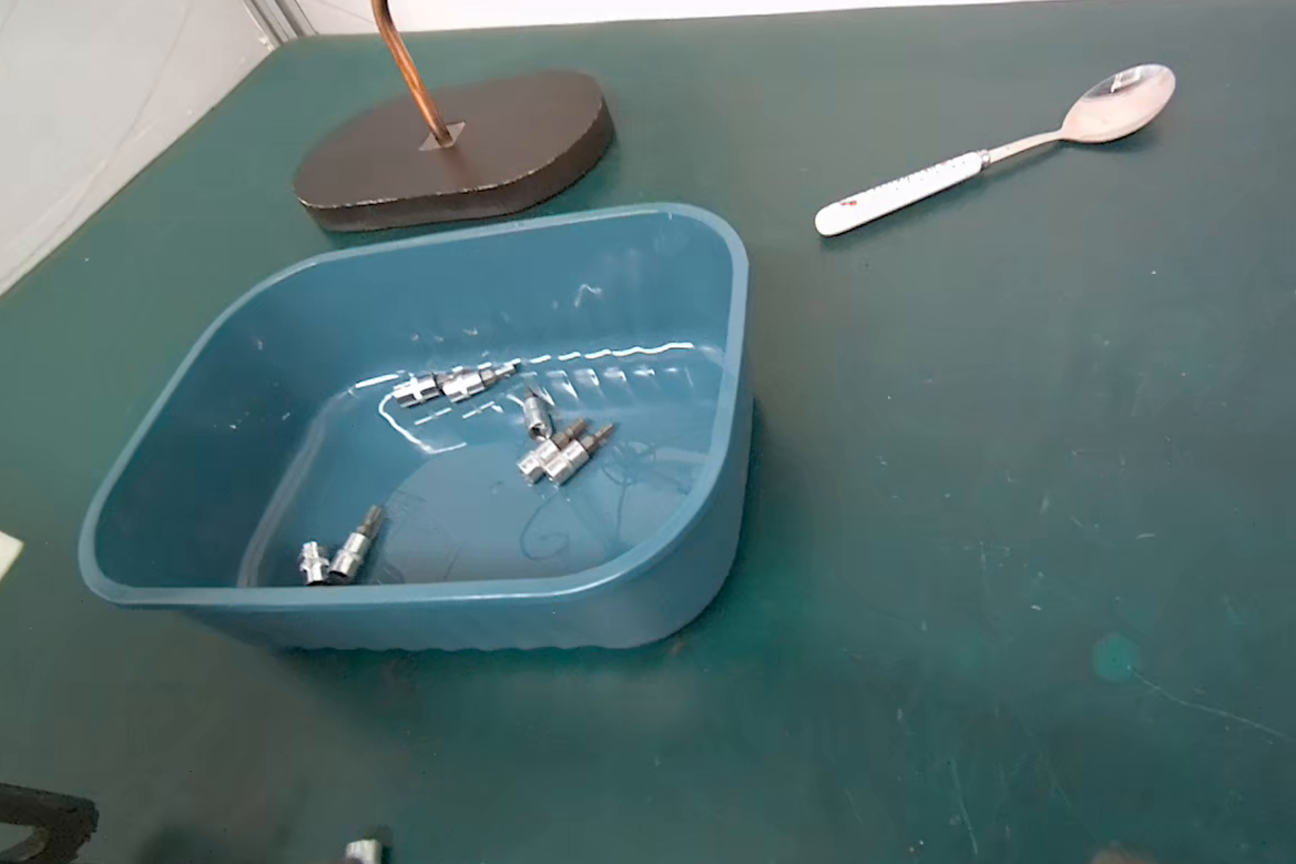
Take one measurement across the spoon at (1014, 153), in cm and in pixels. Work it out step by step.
Real size ~ 18.2 cm
Edge pixels: (836, 235), (1174, 80)
Size in pixels = sqrt((1174 - 836)**2 + (235 - 80)**2) = 372 px
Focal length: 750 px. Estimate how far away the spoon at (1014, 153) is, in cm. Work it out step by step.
Distance = focal length * real size / size in pixels = 750 * 18.2 / 372 = 36.7 cm
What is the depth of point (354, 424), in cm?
37.9
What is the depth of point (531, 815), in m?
0.248
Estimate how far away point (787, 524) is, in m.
0.290
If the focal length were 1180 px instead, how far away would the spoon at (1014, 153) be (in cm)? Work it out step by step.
Distance = focal length * real size / size in pixels = 1180 * 18.2 / 372 = 57.7 cm
